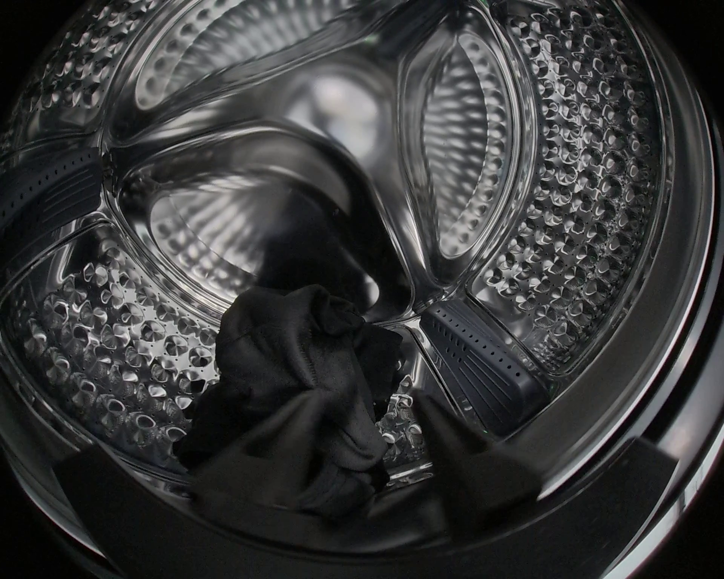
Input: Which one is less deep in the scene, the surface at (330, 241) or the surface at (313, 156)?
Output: the surface at (313, 156)
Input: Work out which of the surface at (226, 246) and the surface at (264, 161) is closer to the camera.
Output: The surface at (264, 161) sits closer.
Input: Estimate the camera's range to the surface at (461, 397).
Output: Depth: 175 mm.
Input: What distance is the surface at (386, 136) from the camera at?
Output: I'd say 134 mm.
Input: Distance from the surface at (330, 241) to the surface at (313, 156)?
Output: ~83 mm
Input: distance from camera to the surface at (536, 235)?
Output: Maybe 192 mm.
